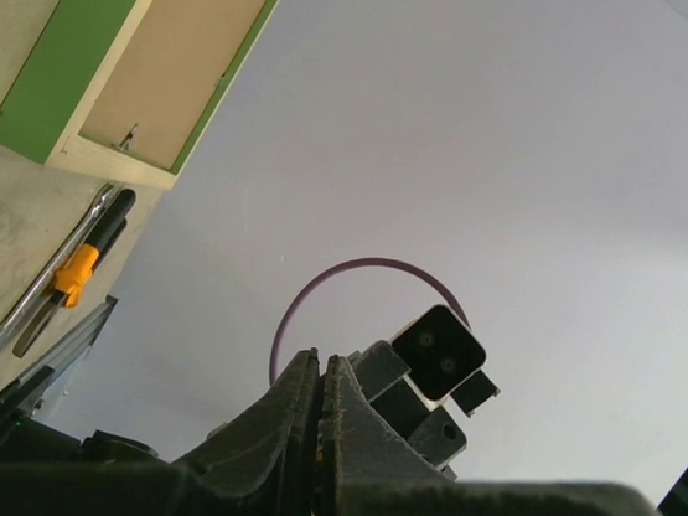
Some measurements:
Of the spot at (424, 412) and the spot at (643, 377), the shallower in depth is the spot at (424, 412).
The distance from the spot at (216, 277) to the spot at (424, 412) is 518 millimeters.
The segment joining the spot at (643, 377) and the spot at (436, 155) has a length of 495 millimeters.
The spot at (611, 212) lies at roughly 777 millimeters from the camera.
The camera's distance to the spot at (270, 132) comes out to 695 millimeters.
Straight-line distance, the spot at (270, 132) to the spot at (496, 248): 354 millimeters.
